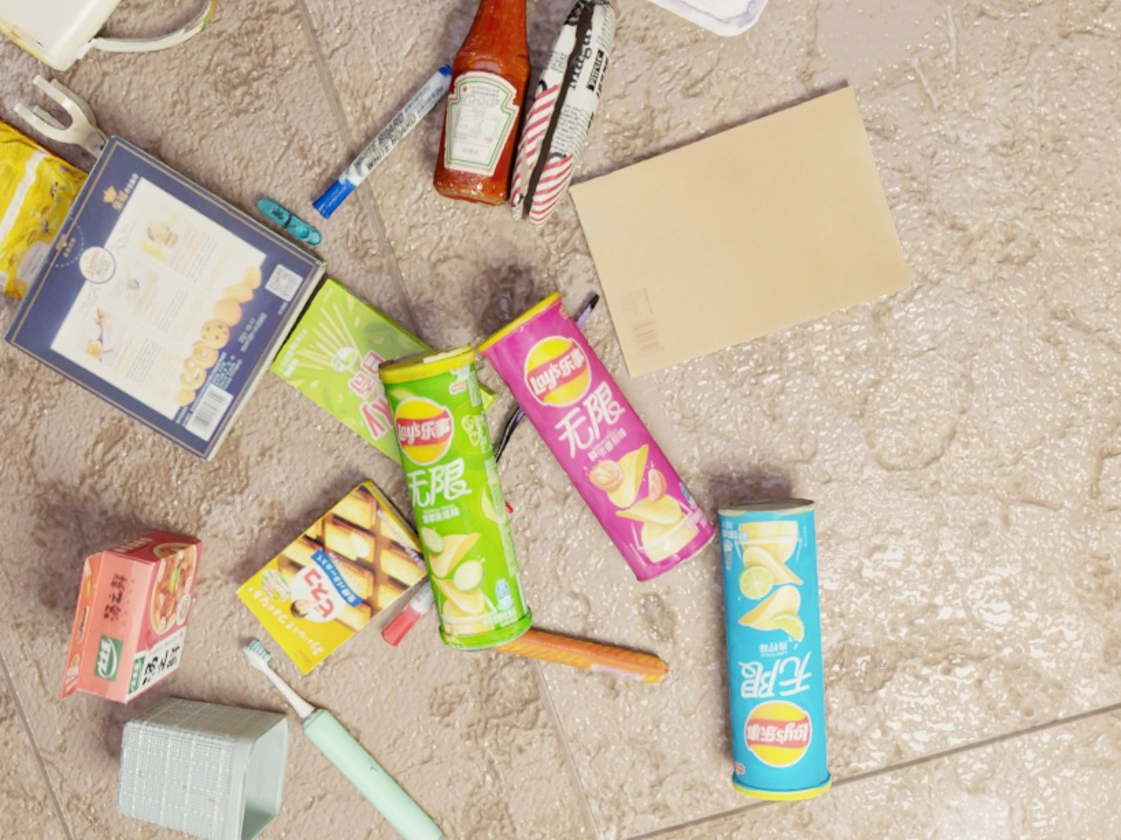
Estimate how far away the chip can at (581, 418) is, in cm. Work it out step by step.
Edges: (515, 317), (680, 563)
Real size across the line of sight ~ 21.5 cm
Size in the image = sqrt((680 - 515)**2 + (563 - 317)**2) = 296 px
Focal length ~ 1260 px
Depth = focal length * real size / size in the image = 1260 * 21.5 / 296 = 91.5 cm
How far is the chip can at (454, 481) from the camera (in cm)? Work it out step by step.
Edges: (427, 356), (488, 648)
Real size across the line of sight ~ 21.8 cm
Size in the image = sqrt((488 - 427)**2 + (648 - 356)**2) = 298 px
Depth = focal length * real size / size in the image = 1260 * 21.8 / 298 = 92.2 cm
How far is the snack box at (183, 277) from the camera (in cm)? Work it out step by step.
Edges: (56, 234), (271, 361)
Real size across the line of sight ~ 19.1 cm
Size in the image = sqrt((271 - 56)**2 + (361 - 234)**2) = 250 px
Depth = focal length * real size / size in the image = 1260 * 19.1 / 250 = 96.3 cm
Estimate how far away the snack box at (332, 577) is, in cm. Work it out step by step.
Edges: (265, 632), (404, 519)
Real size across the line of sight ~ 14.0 cm
Size in the image = sqrt((404 - 265)**2 + (632 - 519)**2) = 179 px
Depth = focal length * real size / size in the image = 1260 * 14.0 / 179 = 98.5 cm
